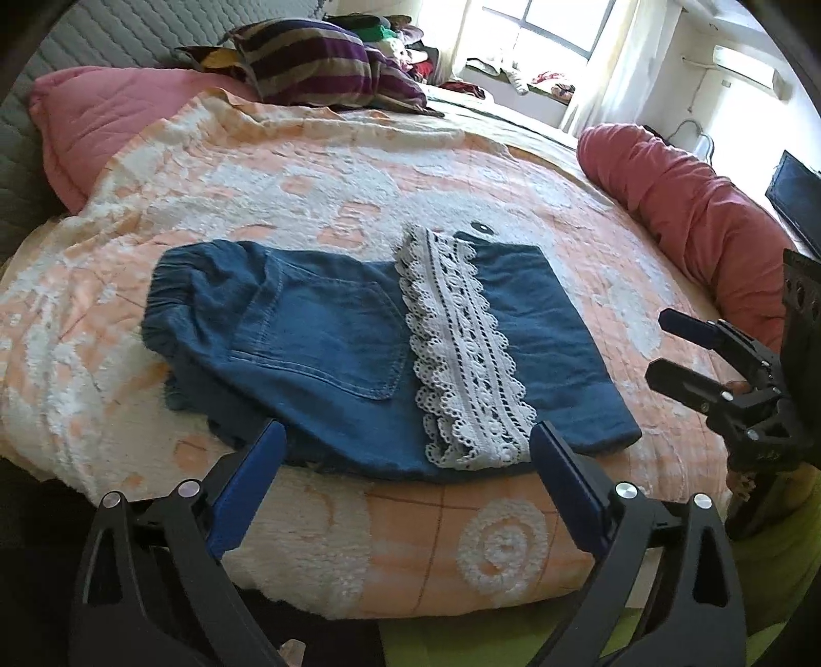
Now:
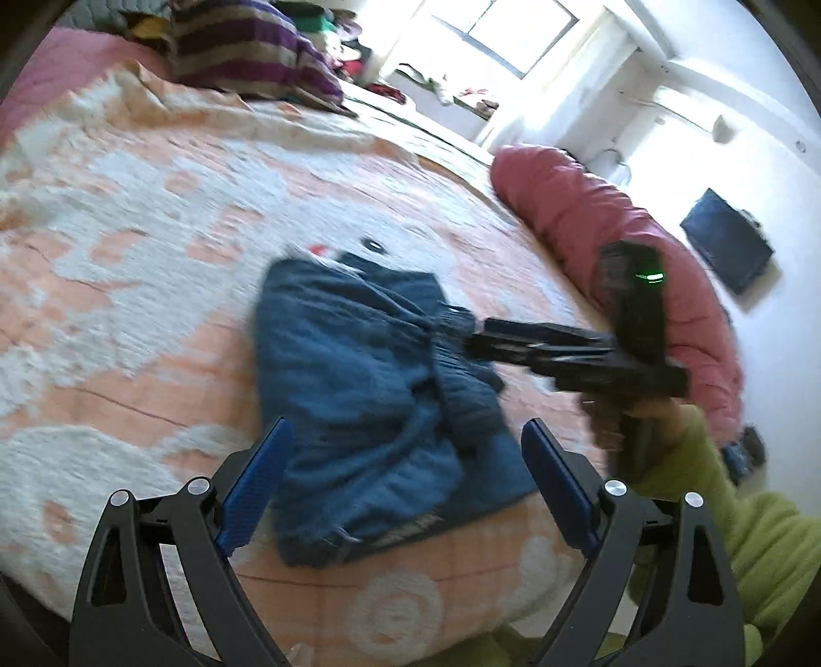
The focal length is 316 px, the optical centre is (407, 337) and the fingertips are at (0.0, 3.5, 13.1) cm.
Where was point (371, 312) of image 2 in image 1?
[487, 280]
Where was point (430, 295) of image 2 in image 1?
[536, 265]
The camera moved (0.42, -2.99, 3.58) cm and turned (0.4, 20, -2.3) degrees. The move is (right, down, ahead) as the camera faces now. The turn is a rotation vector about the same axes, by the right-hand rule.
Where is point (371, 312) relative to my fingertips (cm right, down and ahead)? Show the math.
Match in image 1: (487, 280)
Lens distortion: too large to triangulate
Estimated depth ≈ 20.6 cm
Right of the camera = (x − centre x) × depth / focal length = (371 − 407) × 20.6 / 316 = -2.3 cm
Down from the camera = (y − centre y) × depth / focal length = (312 − 337) × 20.6 / 316 = -1.6 cm
Offset = (right, down, depth) − fingertips = (-2.3, -1.6, 20.6) − (0.0, 3.5, 13.1) = (-2.3, -5.1, 7.5) cm
Between the fingers? no
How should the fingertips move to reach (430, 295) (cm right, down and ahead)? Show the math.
Match in image 1: (536, 265)
Lens distortion: too large to triangulate
Estimated depth ≈ 29.3 cm
Right of the camera = (x − centre x) × depth / focal length = (430 − 407) × 29.3 / 316 = 2.1 cm
Down from the camera = (y − centre y) × depth / focal length = (295 − 337) × 29.3 / 316 = -3.9 cm
Offset = (right, down, depth) − fingertips = (2.1, -3.9, 29.3) − (0.0, 3.5, 13.1) = (2.1, -7.4, 16.2) cm
Between the fingers? no
